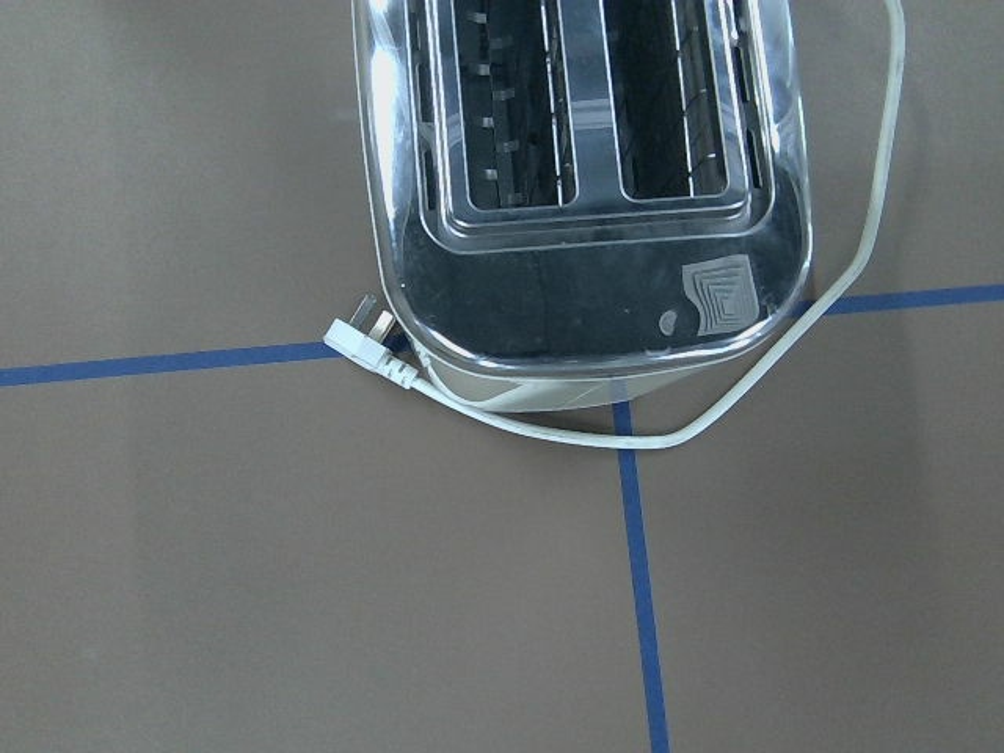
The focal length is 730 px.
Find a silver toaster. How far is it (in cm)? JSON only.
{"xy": [581, 189], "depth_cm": 25.0}
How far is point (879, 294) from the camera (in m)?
0.440
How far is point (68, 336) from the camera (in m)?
0.425
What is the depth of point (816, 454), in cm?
42.8
